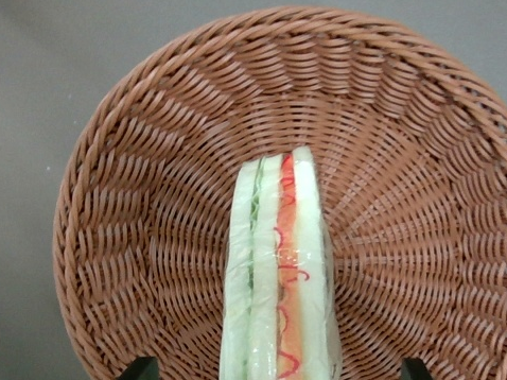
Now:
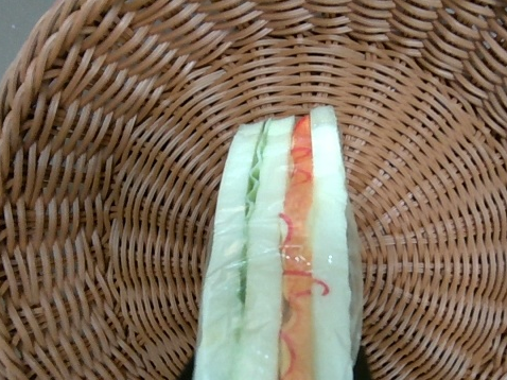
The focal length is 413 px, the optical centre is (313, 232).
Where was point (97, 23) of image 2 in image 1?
[140, 100]
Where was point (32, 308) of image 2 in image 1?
[99, 305]
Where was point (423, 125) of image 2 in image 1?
[379, 154]
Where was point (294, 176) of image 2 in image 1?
[283, 200]
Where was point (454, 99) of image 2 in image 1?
[401, 132]
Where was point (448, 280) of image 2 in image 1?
[405, 268]
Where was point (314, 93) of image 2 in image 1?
[296, 135]
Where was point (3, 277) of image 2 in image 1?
[79, 283]
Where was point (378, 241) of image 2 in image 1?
[350, 242]
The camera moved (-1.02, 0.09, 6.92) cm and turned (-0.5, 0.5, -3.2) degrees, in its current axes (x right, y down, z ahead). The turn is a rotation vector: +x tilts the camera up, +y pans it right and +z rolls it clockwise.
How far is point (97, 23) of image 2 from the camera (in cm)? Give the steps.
In image 1: (140, 100)
Lens distortion: small
Corrected for the turn = (140, 100) rotated by (0.5, -0.5, 3.2) degrees = (143, 86)
Disparity in y = 86 − 23 = 63 px
Pixels from centre = 86 − 232 = -146 px
Depth = (focal length × move down − pixels from centre × move ahead) / disparity = (413 × 0.09 − (-146) × 6.92) / 63 = (37.17 − (-1010.32)) / 63 = 1047.49 / 63 = 16.6 cm
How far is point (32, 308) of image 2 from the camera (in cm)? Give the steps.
In image 1: (99, 305)
Lens distortion: small
Corrected for the turn = (99, 305) rotated by (0.5, -0.5, 3.2) degrees = (91, 289)
Disparity in x = 91 − 32 = 59 px
Pixels from centre = 91 − 313 = -222 px
Depth = (focal length × move right − pixels from centre × move ahead) / disparity = (413 × (-1.02) − (-222) × 6.92) / 59 = (-421.26 − (-1536.24)) / 59 = 1114.98 / 59 = 18.9 cm
